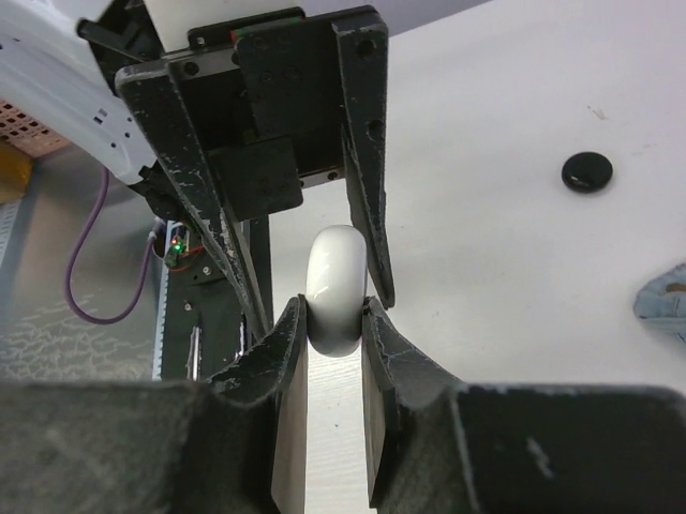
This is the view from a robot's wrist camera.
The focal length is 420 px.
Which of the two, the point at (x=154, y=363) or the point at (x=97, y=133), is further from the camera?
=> The point at (x=154, y=363) is the farther one.
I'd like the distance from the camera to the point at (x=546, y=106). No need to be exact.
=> The camera is 516 mm from the point at (x=546, y=106).
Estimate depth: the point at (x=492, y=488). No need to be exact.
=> Looks like 30 mm.
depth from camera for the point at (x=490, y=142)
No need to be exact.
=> Around 518 mm.
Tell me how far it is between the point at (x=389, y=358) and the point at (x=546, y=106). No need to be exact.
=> That's roughly 533 mm.
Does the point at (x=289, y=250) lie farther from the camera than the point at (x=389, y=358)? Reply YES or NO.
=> YES
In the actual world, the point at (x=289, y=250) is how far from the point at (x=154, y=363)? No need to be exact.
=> Approximately 223 mm.
